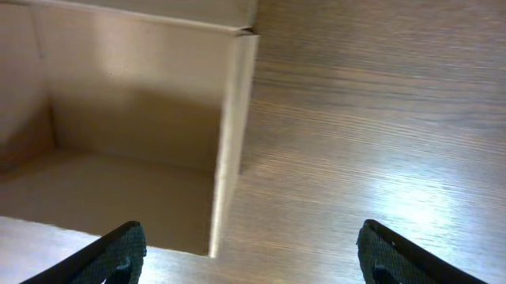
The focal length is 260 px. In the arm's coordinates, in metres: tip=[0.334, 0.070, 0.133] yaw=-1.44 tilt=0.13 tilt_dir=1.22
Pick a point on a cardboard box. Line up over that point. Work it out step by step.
Cardboard box: at (127, 71)
Going straight down, the gripper lands at: (271, 117)
Offset right in the image ≈ -0.129 m
Offset up in the image ≈ 0.037 m
Image right, in the arm's axes = (cos(yaw), sin(yaw)) = (cos(-1.44), sin(-1.44)) = (0.130, -0.991)
Image up, in the arm's axes = (-sin(yaw), cos(yaw)) = (0.991, 0.130)
Move = offset right × image right + offset up × image up = -0.129 × (0.130, -0.991) + 0.037 × (0.991, 0.130) = (0.020, 0.133) m
Goal = tip + move = (0.334, 0.070) + (0.020, 0.133) = (0.354, 0.203) m
Length of the move = √(0.020² + 0.133²) = 0.134 m
Already lined up (within 0.02 m)? 0.134 ≥ 0.02, so no
